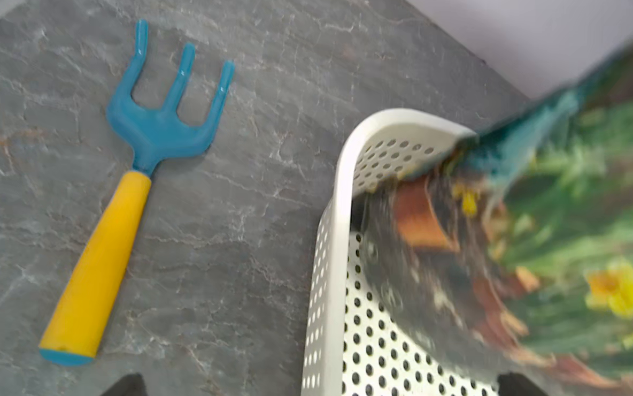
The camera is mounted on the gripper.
<question>What's the z-distance of the point at (163, 180) from the camera? Report lengths in millimetres.</question>
<answer>Maybe 249 millimetres.</answer>
<question>What's the z-distance of the point at (72, 341) from the camera? Report lengths in millimetres.</question>
<answer>Maybe 178 millimetres.</answer>
<question>What's the z-distance of the point at (430, 330) from the camera? Report lengths in millimetres.</question>
<answer>Maybe 228 millimetres.</answer>
<question>What's the z-distance of the point at (210, 147) from the camera? Report lengths in millimetres.</question>
<answer>Maybe 274 millimetres.</answer>
<question>What's the z-distance of the point at (176, 73) from the camera? Report lengths in millimetres.</question>
<answer>Maybe 286 millimetres.</answer>
